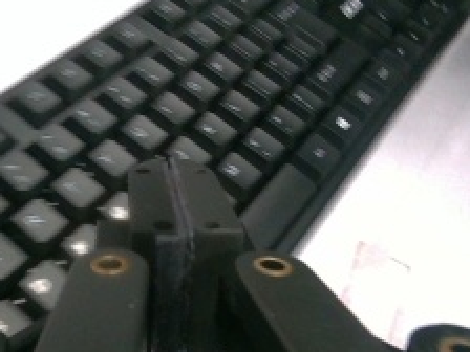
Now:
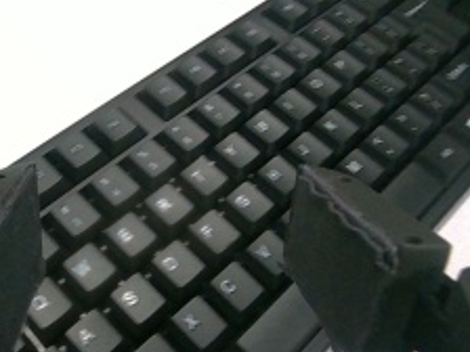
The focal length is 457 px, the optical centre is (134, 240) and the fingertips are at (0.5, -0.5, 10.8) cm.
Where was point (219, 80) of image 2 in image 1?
[95, 85]
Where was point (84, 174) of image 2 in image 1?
out of view
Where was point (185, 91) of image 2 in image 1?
[59, 97]
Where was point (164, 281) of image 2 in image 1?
[35, 306]
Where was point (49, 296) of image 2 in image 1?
out of view
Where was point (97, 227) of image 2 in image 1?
out of view
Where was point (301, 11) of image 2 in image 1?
[179, 12]
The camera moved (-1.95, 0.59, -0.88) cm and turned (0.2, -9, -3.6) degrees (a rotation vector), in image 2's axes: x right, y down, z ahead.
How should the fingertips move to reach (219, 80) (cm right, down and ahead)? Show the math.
Match in image 1: (95, 85)
Lens distortion: small
Without the rotation = (95, 85) rotated by (-0.2, 9, 3.6) degrees = (177, 87)
Shift in x = 177 − 219 = -42 px
Pixels from centre = 177 − 134 = 43 px
Depth = (focal length × move right − pixels from centre × move ahead) / shift = (457 × (-1.95) − 43 × (-0.88)) / (-42) = (-891.15 − (-37.84)) / (-42) = -853.31 / (-42) = 20.3 cm
Right of the camera = (x − centre x) × depth / focal length = (219 − 134) × 20.3 / 457 = 3.8 cm
Down from the camera = (y − centre y) × depth / focal length = (80 − 240) × 20.3 / 457 = -7.1 cm
From the fingertips = (right, down, depth) − fingertips = (3.8, -7.1, 20.3) − (0.5, -0.5, 10.8) = (3.3, -6.6, 9.5) cm
Is that point where the fingertips would close? no
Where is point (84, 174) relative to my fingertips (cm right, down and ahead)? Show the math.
Match in image 1: out of view, so can't triangulate
Depth by eye ≈ 17.4 cm
Right of the camera = (x − centre x) × depth / focal length = (84 − 134) × 17.4 / 457 = -1.9 cm
Down from the camera = (y − centre y) × depth / focal length = (174 − 240) × 17.4 / 457 = -2.5 cm
From the fingertips = (right, down, depth) − fingertips = (-1.9, -2.5, 17.4) − (0.5, -0.5, 10.8) = (-2.4, -2.0, 6.6) cm
Is that point where the fingertips would close? no
